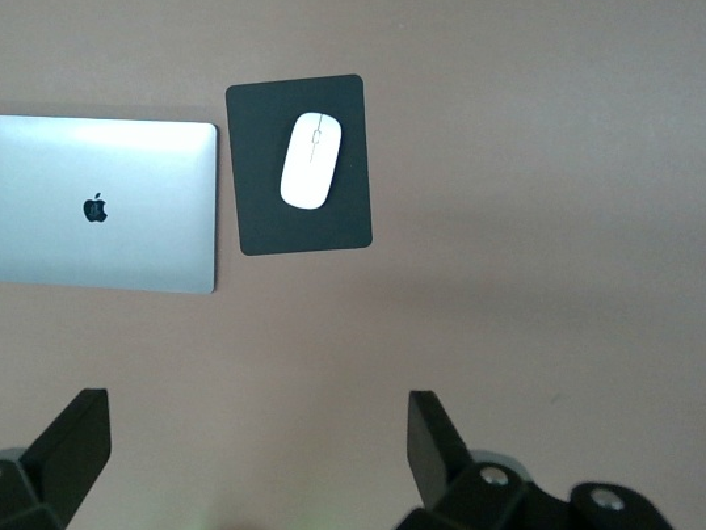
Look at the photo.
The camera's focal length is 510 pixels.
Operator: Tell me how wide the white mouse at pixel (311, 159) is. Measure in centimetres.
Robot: Roughly 6.0 cm
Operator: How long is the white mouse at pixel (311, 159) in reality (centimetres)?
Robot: Roughly 11.3 cm
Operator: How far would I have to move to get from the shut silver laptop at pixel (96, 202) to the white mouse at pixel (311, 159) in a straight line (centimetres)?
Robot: Roughly 27.3 cm
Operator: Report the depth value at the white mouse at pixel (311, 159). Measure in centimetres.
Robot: Roughly 59.4 cm
